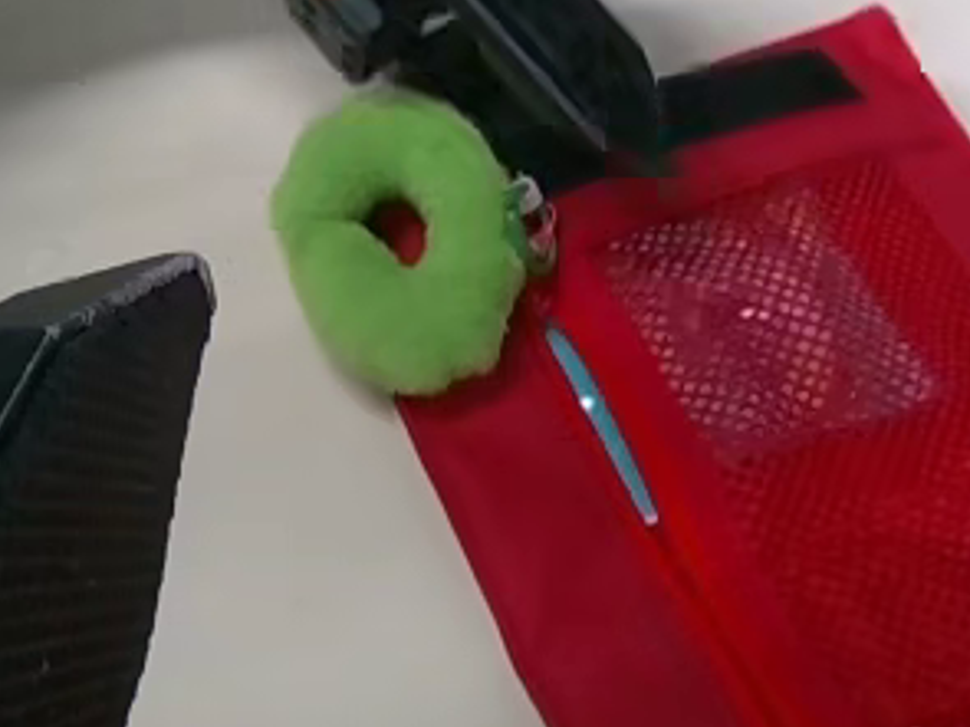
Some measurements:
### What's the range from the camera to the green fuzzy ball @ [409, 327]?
The depth is 29.6 cm.

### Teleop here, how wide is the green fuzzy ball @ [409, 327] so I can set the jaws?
Probably around 5.4 cm.

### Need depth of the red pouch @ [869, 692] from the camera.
It's roughly 26.4 cm from the lens.

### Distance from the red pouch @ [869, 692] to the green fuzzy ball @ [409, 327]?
Roughly 12.7 cm.

